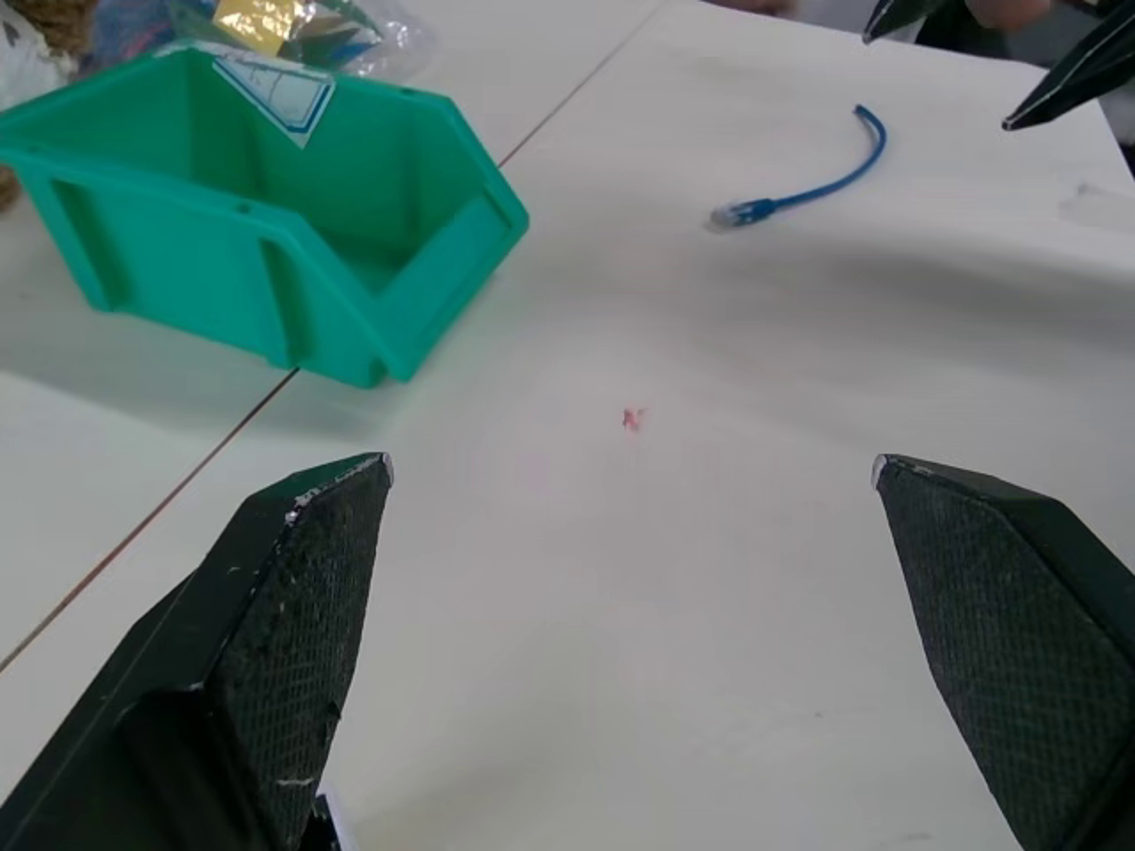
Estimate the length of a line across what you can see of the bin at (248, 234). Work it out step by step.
True size ≈ 12.0 cm
Edge pixels: (222, 342), (288, 72)
Size in pixels = sqrt((288 - 222)^2 + (342 - 72)^2) = 278 px
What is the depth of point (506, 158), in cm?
41.0
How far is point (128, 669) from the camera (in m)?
0.06
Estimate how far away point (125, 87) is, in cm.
28.7
